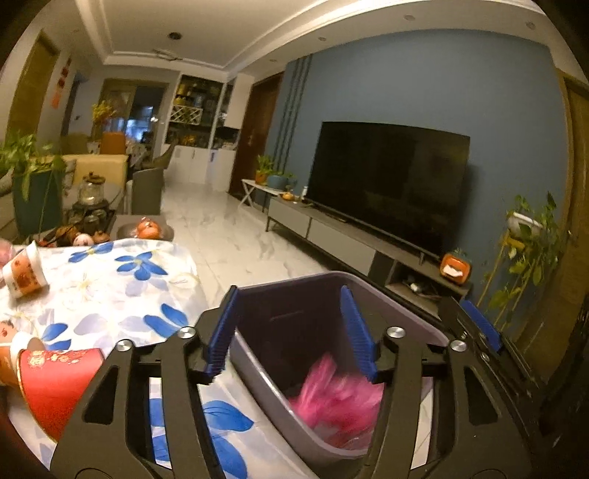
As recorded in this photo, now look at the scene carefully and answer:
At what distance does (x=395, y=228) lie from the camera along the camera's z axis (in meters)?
1.513

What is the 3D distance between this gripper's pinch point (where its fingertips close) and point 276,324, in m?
0.205

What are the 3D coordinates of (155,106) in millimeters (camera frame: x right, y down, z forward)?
(-2838, -2665, 3431)

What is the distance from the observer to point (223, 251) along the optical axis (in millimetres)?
1761

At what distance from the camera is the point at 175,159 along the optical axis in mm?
4090

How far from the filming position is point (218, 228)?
7.371 feet

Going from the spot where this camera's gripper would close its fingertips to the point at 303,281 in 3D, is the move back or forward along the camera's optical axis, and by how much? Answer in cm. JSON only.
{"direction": "forward", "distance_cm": 19.3}

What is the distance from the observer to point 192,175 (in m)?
4.393

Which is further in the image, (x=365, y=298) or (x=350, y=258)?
(x=350, y=258)

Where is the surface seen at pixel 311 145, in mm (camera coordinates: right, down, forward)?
(224, -1036, 2442)

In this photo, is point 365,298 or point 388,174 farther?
point 388,174

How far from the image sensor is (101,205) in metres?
0.683

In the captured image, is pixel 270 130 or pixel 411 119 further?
pixel 270 130

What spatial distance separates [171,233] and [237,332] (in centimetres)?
65.2

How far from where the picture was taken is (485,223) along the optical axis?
3.571 ft

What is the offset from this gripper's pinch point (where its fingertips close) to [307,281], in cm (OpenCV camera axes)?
(2.2, 3.3, 19.7)

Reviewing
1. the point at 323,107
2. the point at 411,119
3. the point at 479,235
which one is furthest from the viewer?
the point at 323,107

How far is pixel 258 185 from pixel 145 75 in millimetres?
3766

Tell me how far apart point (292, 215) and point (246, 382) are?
190.4cm

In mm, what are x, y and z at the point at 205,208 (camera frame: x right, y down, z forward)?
(-1171, -362, 2847)

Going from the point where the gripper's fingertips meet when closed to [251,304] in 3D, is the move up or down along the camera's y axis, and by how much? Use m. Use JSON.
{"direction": "down", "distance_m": 0.054}

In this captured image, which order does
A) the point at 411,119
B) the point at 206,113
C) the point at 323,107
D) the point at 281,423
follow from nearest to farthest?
the point at 281,423, the point at 411,119, the point at 323,107, the point at 206,113

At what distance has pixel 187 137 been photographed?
160.35 inches

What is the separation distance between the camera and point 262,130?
3.437 m

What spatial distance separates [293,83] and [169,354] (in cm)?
345.4

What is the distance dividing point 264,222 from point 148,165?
2.298 metres

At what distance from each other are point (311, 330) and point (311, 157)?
7.733 feet
